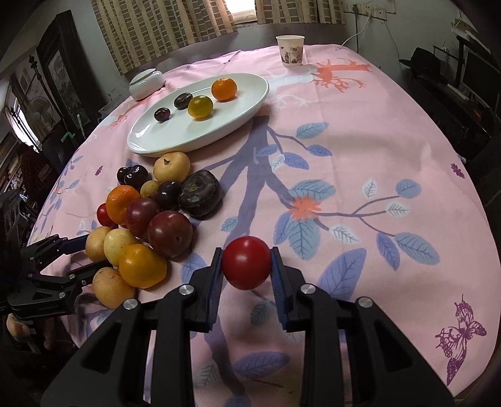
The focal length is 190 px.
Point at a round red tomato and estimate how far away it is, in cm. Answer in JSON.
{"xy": [246, 262], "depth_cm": 10.2}
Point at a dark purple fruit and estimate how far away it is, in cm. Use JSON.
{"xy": [181, 102], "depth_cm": 32.4}
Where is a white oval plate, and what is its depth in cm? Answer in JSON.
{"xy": [150, 137], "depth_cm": 29.7}
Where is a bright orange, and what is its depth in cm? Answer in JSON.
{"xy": [121, 197], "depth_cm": 17.5}
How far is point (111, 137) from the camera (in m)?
0.392
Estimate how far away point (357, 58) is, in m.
0.356
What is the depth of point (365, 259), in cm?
11.6
